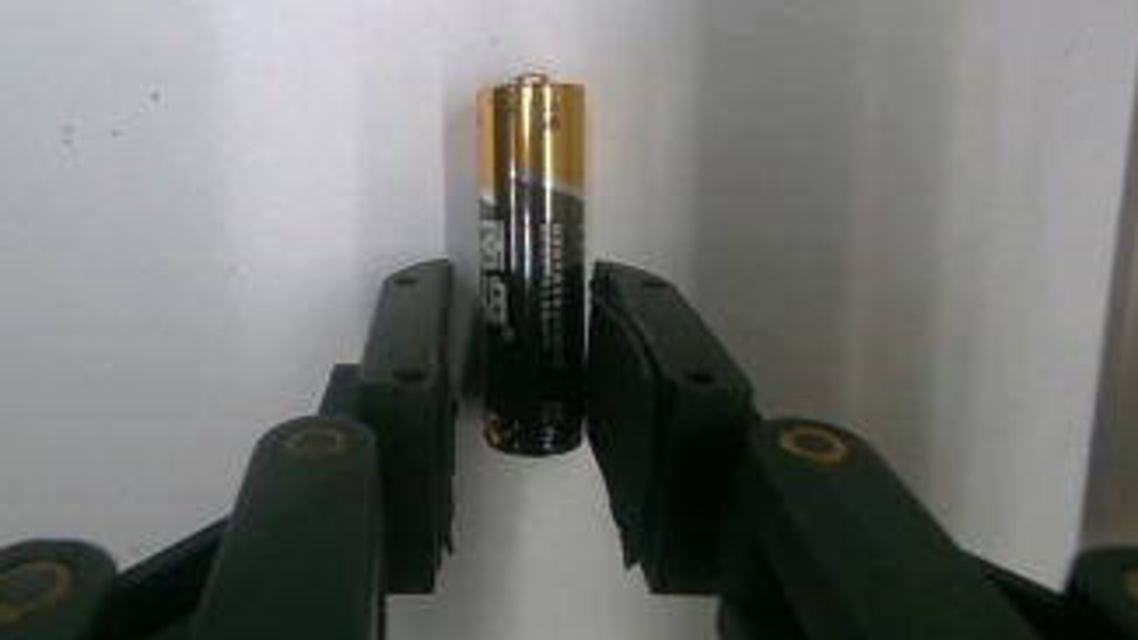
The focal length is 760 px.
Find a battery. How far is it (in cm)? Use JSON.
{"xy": [530, 110], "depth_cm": 9.5}
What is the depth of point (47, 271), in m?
0.106
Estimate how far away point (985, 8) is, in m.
0.109
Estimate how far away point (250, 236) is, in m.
0.107
